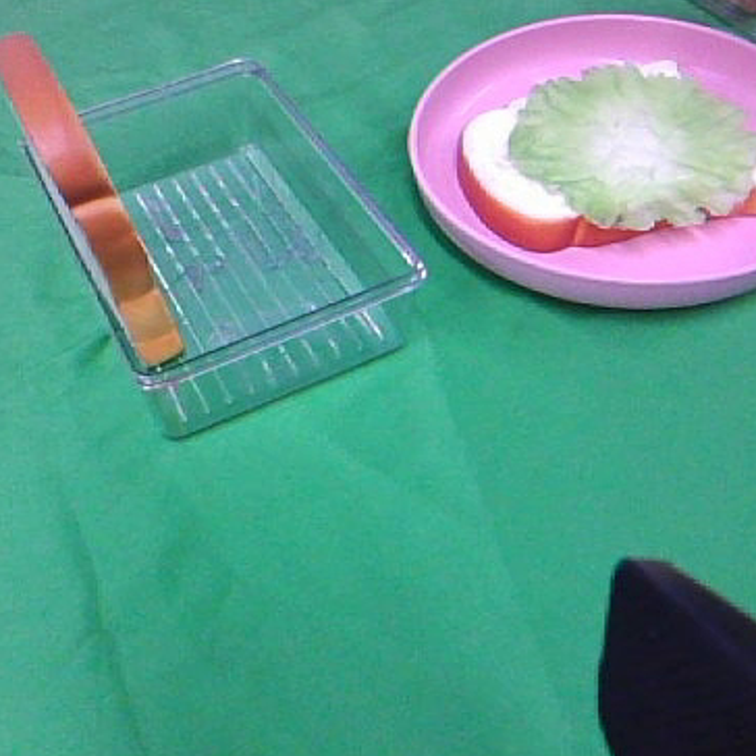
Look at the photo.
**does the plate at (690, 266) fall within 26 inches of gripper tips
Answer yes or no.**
yes

